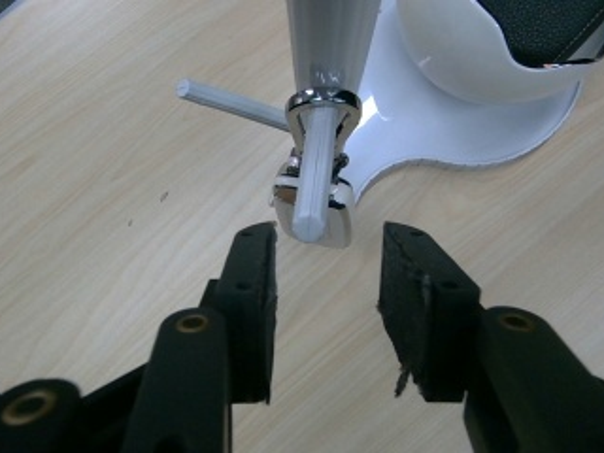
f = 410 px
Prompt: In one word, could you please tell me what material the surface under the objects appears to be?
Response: Wood

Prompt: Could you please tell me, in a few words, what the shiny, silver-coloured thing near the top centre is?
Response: A chrome metal fitting

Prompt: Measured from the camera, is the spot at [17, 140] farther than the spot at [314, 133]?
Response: yes

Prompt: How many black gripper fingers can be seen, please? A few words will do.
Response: Two gripper fingers

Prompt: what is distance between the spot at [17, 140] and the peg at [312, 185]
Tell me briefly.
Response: I get 13.3 inches.

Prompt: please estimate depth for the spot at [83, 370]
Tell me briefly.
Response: It's 12.1 inches away.

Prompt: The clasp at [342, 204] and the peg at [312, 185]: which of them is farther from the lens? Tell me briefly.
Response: the clasp

